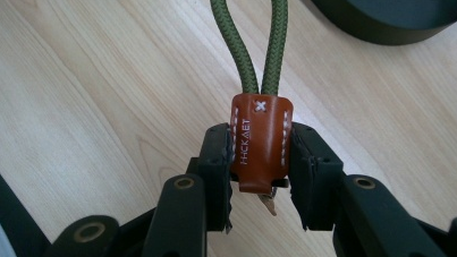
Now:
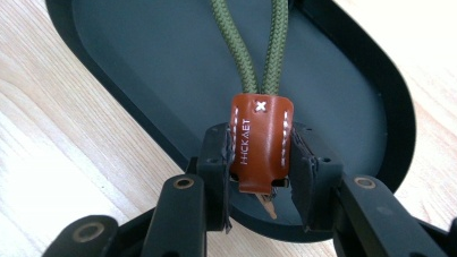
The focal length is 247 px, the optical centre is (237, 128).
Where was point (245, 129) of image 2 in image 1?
moved
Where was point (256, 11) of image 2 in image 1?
out of view
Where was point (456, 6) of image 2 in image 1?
out of view
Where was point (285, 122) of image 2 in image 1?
moved
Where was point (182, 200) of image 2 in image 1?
on the gripper
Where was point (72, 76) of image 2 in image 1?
out of view
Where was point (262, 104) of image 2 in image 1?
moved
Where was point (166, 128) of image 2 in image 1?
out of view
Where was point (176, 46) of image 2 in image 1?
out of view
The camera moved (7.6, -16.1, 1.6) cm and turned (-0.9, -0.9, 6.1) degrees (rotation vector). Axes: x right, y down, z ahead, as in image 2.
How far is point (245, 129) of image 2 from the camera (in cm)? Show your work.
Same point in image 1: it moved, so can't triangulate
Depth ~ 9.4 cm
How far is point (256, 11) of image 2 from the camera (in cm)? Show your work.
Same point in image 1: out of view, so can't triangulate
Depth ~ 19.9 cm
